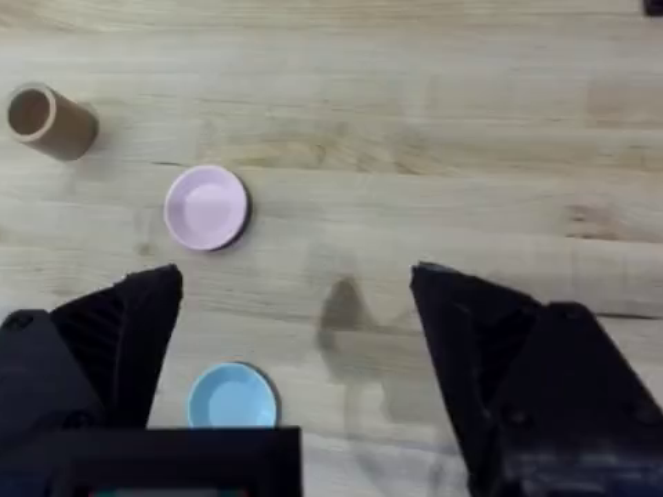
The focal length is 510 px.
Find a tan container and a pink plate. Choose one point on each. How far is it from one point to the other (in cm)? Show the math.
Tan container: at (53, 124), depth ≈ 45.6 cm
Pink plate: at (206, 202), depth ≈ 46.7 cm
Gap in the image plane ≈ 15.3 cm
Depth gap = 46.7 − 45.6 = 1.1 cm
Straight-line distance = √(gap in the image plane² + depth gap²) = √(15.3² + 1.1²) = 15.3 cm
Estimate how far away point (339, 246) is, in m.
0.44
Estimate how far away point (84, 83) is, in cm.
52.0
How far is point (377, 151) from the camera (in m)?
0.45
